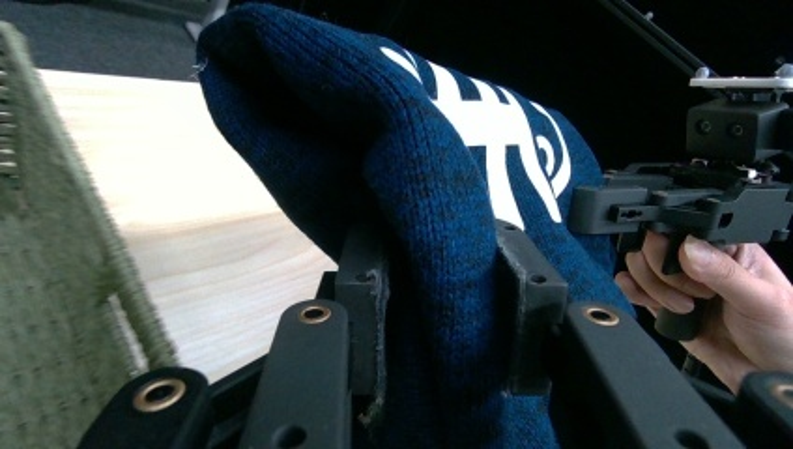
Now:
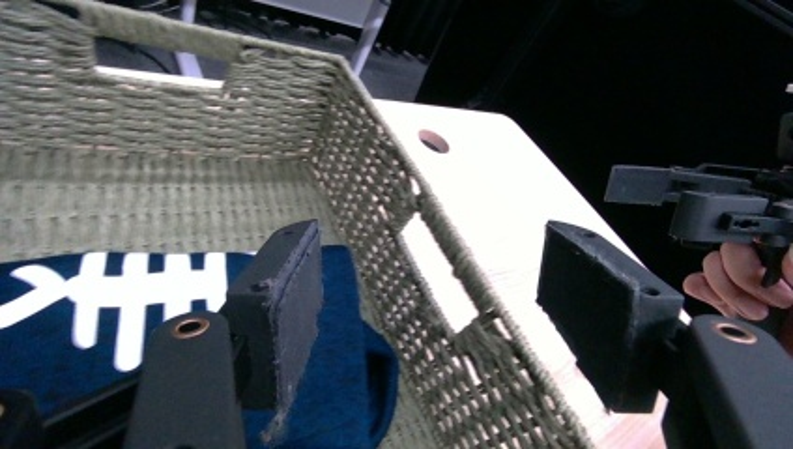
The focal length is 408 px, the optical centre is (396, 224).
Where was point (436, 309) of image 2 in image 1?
hidden
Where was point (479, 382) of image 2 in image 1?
out of view
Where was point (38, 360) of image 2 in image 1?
out of view
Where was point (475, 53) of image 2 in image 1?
[342, 21]
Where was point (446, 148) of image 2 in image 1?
hidden
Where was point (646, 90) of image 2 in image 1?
[506, 64]
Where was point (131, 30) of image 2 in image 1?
out of view
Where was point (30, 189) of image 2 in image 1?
out of view
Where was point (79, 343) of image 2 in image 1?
out of view
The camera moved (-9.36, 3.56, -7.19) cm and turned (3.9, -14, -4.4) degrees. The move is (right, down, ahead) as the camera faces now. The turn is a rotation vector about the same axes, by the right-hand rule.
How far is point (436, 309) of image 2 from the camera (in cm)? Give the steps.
In image 1: hidden, so can't triangulate
Estimated depth ≈ 26.5 cm
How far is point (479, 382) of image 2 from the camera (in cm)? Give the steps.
In image 1: out of view, so can't triangulate
Estimated depth ≈ 23.8 cm
